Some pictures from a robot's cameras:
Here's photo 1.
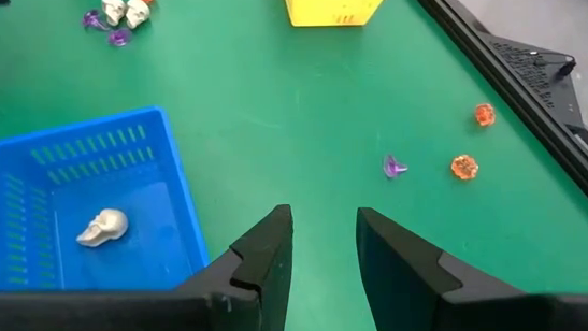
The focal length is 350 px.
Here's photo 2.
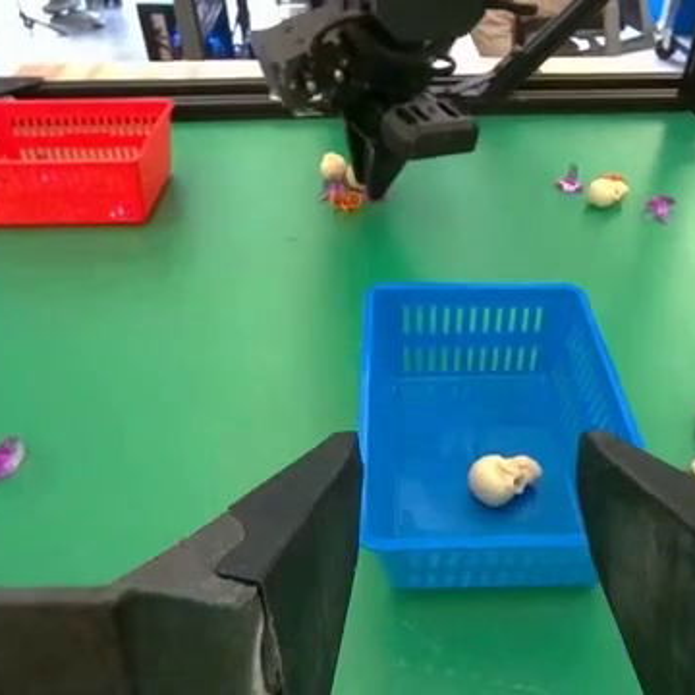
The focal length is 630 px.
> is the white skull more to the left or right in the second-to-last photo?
left
